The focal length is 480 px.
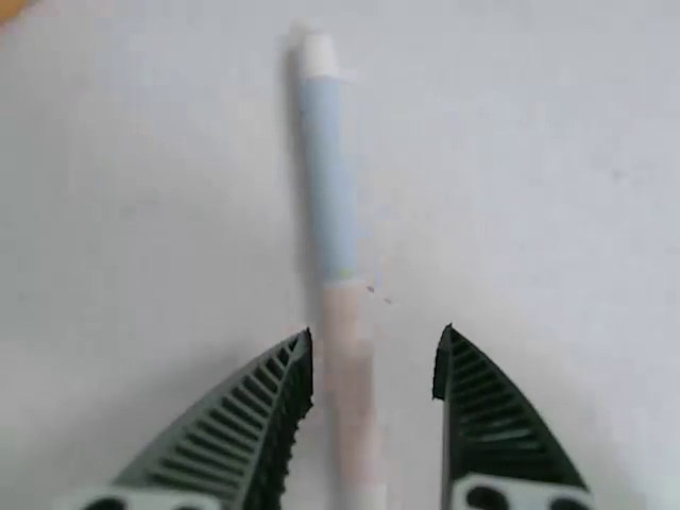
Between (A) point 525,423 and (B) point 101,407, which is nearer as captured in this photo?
(A) point 525,423

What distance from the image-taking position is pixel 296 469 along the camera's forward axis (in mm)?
148

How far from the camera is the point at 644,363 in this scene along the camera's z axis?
0.161 metres

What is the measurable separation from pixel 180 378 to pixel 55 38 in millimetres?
103

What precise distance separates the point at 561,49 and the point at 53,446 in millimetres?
196

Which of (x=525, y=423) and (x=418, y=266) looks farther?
(x=418, y=266)

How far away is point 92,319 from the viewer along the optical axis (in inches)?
5.39

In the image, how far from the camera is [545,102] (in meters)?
0.155

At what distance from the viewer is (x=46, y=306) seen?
138 mm

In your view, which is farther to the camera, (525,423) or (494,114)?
(494,114)

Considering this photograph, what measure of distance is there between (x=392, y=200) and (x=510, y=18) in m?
0.070

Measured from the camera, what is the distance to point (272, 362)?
0.114 meters

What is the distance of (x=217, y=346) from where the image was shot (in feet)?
0.465

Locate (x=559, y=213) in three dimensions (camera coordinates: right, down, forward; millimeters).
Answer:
(71, -14, 156)

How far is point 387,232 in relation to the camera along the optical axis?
0.150 m

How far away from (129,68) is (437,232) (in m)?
0.103

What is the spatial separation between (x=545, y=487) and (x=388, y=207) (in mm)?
91

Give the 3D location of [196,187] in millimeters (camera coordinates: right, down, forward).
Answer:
(-42, -20, 140)

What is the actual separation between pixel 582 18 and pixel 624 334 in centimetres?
10.5

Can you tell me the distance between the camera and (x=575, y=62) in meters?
0.157

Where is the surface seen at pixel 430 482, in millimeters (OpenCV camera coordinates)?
(29, 72, 154)
